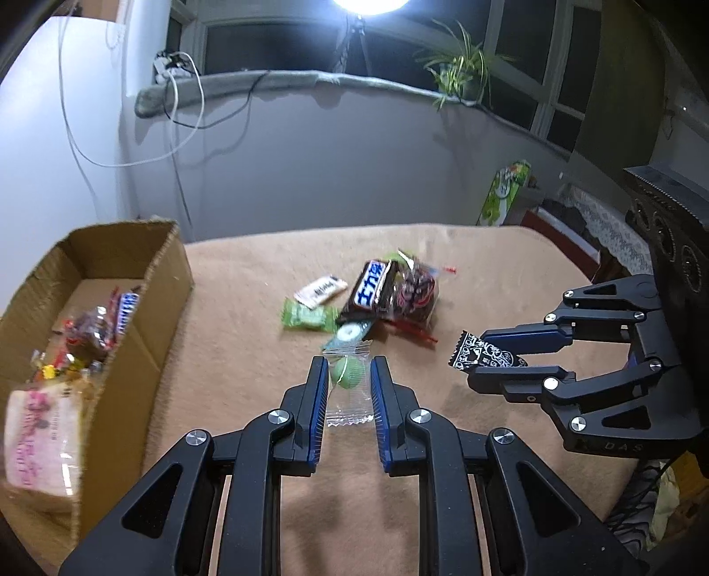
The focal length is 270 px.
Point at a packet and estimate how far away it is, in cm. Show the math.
Location: (296, 314)
Edges: (281, 311), (335, 321)
Apparent size = √((335 − 281)² + (321 − 311)²) = 55 px
Physical size ≈ 4.3 cm
Depth = focal length × physical size ÷ apparent size = 270 × 4.3 ÷ 55 = 21.1 cm
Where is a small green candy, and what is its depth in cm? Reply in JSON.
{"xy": [348, 371], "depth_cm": 12.3}
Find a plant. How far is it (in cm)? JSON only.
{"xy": [456, 71], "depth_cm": 48.0}
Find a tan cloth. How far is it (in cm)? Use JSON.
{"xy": [350, 519], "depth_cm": 11.2}
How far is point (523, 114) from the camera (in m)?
1.356
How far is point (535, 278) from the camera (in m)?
0.313
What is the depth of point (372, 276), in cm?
22.8
